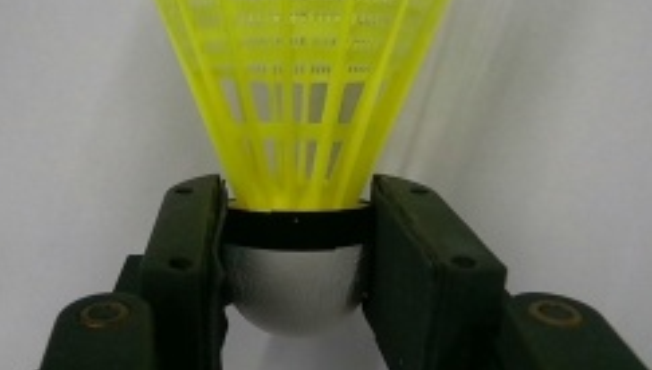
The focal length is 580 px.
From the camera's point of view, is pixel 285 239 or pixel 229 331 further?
pixel 229 331

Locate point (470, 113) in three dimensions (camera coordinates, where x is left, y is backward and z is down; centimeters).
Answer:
(-3.0, -13.0, -1.5)

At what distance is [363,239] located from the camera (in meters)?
0.09

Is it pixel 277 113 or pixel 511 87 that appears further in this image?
pixel 511 87

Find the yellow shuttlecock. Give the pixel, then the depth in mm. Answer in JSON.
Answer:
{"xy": [304, 52], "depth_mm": 76}

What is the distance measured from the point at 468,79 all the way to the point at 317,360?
0.07 meters

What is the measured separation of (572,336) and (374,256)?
0.03 m

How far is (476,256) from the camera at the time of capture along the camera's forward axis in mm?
77

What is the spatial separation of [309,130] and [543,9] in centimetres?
7.7

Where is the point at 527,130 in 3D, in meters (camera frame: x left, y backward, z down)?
(-0.041, -0.128, -0.011)

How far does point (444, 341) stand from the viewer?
75mm

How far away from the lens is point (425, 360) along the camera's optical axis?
76mm

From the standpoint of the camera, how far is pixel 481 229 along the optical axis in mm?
124

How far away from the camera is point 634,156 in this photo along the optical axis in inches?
4.86

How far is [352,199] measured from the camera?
8.9 cm

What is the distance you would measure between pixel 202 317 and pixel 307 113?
0.099 feet

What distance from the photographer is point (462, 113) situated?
130 millimetres

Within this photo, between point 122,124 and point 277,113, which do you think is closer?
point 277,113
